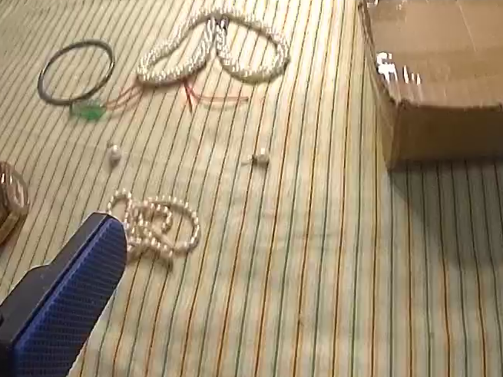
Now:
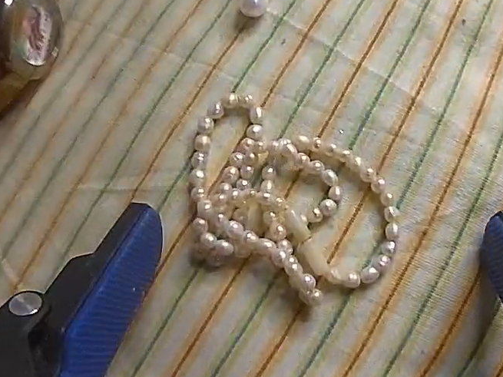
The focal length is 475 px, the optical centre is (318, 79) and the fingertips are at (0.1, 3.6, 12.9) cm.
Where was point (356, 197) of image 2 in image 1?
[179, 215]
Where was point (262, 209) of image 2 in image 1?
[141, 229]
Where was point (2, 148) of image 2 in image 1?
[13, 254]
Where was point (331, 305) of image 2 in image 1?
[181, 261]
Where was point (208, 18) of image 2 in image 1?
[97, 165]
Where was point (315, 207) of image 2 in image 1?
[163, 224]
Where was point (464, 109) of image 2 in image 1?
[216, 165]
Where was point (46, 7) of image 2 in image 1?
[18, 180]
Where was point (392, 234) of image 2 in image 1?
[196, 224]
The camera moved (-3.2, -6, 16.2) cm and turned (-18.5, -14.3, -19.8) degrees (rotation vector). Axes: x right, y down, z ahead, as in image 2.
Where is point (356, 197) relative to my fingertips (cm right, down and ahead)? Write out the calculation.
Match in image 1: (179, 215)
Lens distortion: significant, but it mostly cancels in the depth
Without the rotation = (179, 215) rotated by (18.5, 14.3, 19.8) degrees = (293, 27)
Shift in y = 27 - 197 = -170 px
Pixels from centre = 27 - 79 = -52 px
Depth = (focal length * move down - pixels from centre * move ahead) / shift = (475 * (-6) - (-52) * 16.2) / (-170) = (-2850 - (-842.4)) / (-170) = -2007.6 / (-170) = 11.8 cm
Right of the camera = (x - centre x) * depth / focal length = (356 - 318) * 11.8 / 475 = 0.9 cm
Down from the camera = (y - centre y) * depth / focal length = (197 - 79) * 11.8 / 475 = 2.9 cm
From the fingertips = (right, down, depth) - fingertips = (0.9, 2.9, 11.8) - (0.1, 3.6, 12.9) = (0.8, -0.7, -1.1) cm
Is that point where the fingertips would close? yes
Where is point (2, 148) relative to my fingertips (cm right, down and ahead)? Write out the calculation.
Match in image 1: (13, 254)
Lens distortion: too large to triangulate
Depth by eye: about 13.3 cm
Right of the camera: about -10.7 cm
Down from the camera: about 2.3 cm
From the fingertips = (right, down, depth) - fingertips = (-10.7, 2.3, 13.3) - (0.1, 3.6, 12.9) = (-10.8, -1.3, 0.4) cm
Is that point where the fingertips would close? no
